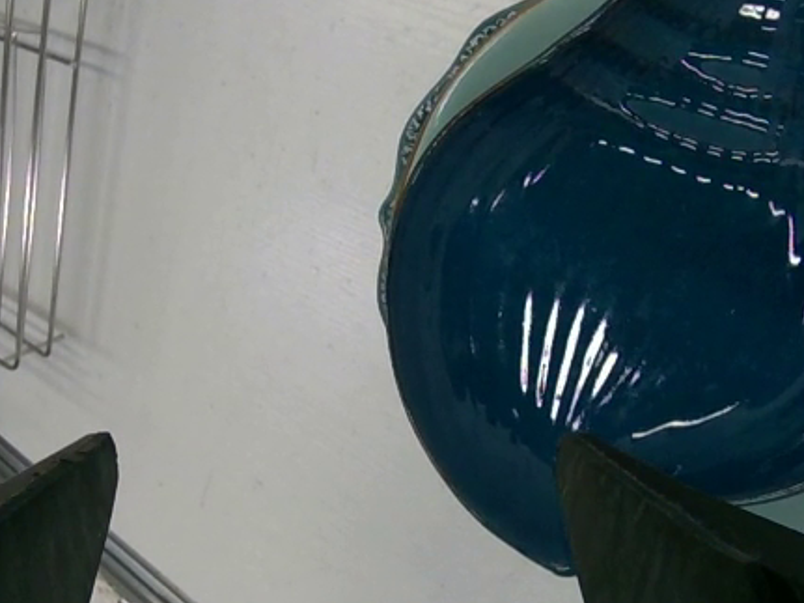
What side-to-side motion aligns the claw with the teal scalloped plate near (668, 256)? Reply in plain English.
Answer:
Laterally, the teal scalloped plate near (668, 256) lies away from the gripper tips by 10.2 cm to the right.
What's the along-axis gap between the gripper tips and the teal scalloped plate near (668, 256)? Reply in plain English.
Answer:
The forward distance from the fingertips along the gripper's axis to the teal scalloped plate near (668, 256) is 8.4 cm.
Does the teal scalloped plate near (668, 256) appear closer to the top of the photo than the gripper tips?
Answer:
Yes.
